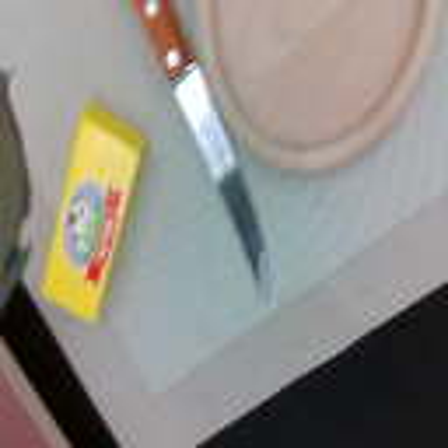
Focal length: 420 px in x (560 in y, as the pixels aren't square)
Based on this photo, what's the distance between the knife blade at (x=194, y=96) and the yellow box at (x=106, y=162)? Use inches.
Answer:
2.2 inches
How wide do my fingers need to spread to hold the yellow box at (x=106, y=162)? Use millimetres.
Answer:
35 millimetres
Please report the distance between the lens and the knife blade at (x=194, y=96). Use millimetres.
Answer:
241 millimetres
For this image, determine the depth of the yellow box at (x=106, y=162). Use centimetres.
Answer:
24.0 centimetres
